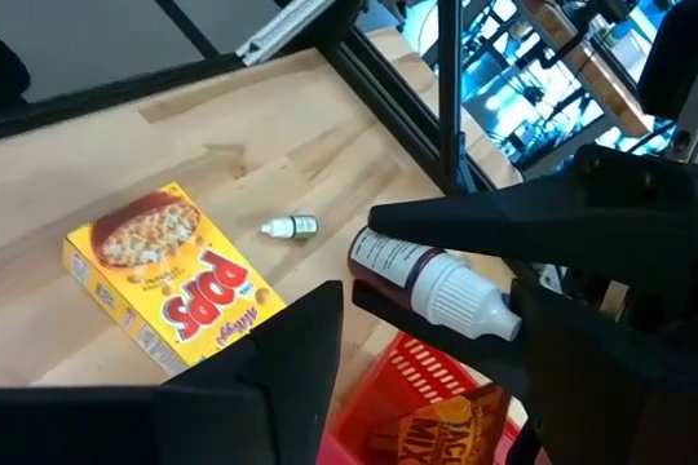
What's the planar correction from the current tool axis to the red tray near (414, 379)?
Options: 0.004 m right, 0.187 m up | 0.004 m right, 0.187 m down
0.004 m right, 0.187 m down

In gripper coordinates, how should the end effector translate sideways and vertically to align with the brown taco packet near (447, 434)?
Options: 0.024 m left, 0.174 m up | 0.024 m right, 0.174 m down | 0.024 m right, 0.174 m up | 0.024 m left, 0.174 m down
0.024 m right, 0.174 m down

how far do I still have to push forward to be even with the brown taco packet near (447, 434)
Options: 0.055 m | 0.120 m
0.120 m

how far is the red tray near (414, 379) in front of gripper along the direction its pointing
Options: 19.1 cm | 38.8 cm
19.1 cm

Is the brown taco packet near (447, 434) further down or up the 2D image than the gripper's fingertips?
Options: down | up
down

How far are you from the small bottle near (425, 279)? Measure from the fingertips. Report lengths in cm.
0.8 cm

